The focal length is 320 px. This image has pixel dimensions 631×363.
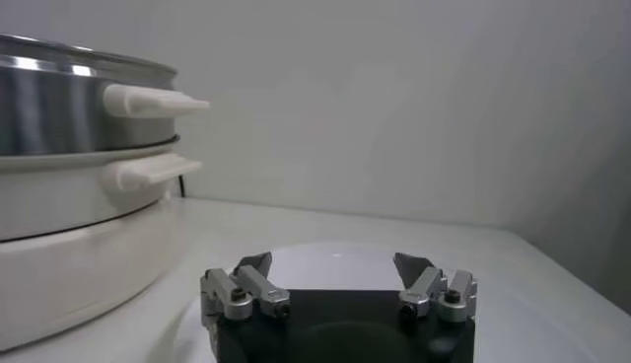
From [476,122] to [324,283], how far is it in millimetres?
404

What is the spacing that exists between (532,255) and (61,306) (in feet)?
1.940

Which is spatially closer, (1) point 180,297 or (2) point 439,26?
(1) point 180,297

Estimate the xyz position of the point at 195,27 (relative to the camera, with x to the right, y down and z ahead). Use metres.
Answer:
(-0.221, -0.278, 0.573)

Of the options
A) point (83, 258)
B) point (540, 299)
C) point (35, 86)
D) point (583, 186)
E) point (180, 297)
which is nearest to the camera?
point (35, 86)

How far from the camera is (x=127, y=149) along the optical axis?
0.271 metres

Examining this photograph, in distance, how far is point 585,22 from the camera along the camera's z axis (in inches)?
20.05

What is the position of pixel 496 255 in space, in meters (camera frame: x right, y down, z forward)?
(0.270, 0.111, 0.489)

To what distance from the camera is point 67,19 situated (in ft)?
1.946

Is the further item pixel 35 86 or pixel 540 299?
pixel 540 299

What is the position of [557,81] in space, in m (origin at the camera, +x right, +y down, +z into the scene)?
(0.398, -0.169, 0.534)

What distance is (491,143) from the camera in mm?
571

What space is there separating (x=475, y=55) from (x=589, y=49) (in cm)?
17.5

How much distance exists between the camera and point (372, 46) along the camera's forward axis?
1.806 ft

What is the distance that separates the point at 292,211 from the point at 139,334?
38.0 centimetres

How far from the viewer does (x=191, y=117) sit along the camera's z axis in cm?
61.2

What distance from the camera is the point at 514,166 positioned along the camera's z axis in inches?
22.73

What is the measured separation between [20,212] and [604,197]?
2.631 feet

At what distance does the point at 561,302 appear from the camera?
0.373 m

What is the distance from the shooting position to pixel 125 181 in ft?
0.846

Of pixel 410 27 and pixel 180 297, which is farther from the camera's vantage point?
pixel 410 27

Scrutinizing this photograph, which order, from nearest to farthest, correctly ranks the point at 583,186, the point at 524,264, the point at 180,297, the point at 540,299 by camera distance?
the point at 180,297
the point at 540,299
the point at 524,264
the point at 583,186

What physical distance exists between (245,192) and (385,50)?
0.368 meters
